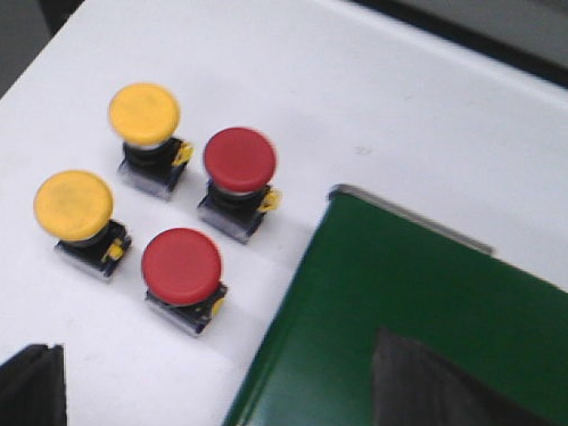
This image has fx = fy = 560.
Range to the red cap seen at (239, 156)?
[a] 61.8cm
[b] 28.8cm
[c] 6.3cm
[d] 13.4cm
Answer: [b]
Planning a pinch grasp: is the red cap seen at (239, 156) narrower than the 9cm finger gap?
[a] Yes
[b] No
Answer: [a]
